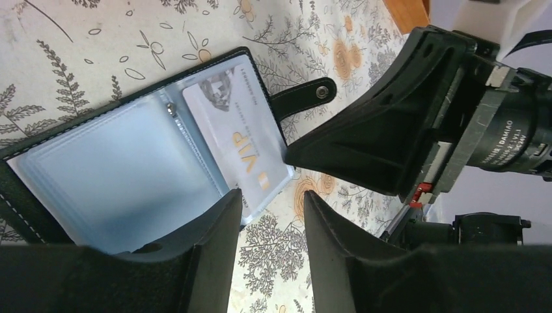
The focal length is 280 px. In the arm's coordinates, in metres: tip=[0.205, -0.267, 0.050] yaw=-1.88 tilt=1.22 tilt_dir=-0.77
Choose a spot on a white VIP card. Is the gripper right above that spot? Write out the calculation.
White VIP card: at (224, 99)
Spot straight below the gripper: (231, 194)
Offset right in the image ≈ -0.007 m
Offset up in the image ≈ 0.059 m
Image right, in the arm's axes = (cos(yaw), sin(yaw)) = (cos(-1.88), sin(-1.88)) = (-0.304, -0.953)
Image up, in the arm's axes = (-sin(yaw), cos(yaw)) = (0.953, -0.304)
Move = offset right × image right + offset up × image up = -0.007 × (-0.304, -0.953) + 0.059 × (0.953, -0.304) = (0.058, -0.011) m
Goal = tip + move = (0.205, -0.267) + (0.058, -0.011) = (0.263, -0.278) m
Distance to move = √(0.058² + (-0.011)²) = 0.059 m
Lined up (within 0.02 m)? 0.059 ≥ 0.02, so no
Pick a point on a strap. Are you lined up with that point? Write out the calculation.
Strap: at (315, 92)
Spot straight below the gripper: (231, 194)
Offset right in the image ≈ 0.062 m
Offset up in the image ≈ 0.078 m
Image right, in the arm's axes = (cos(yaw), sin(yaw)) = (cos(-1.88), sin(-1.88)) = (-0.304, -0.953)
Image up, in the arm's axes = (-sin(yaw), cos(yaw)) = (0.953, -0.304)
Move = offset right × image right + offset up × image up = 0.062 × (-0.304, -0.953) + 0.078 × (0.953, -0.304) = (0.055, -0.083) m
Goal = tip + move = (0.205, -0.267) + (0.055, -0.083) = (0.260, -0.350) m
Distance to move = √(0.055² + (-0.083)²) = 0.100 m
Lined up (within 0.02 m)? 0.100 ≥ 0.02, so no
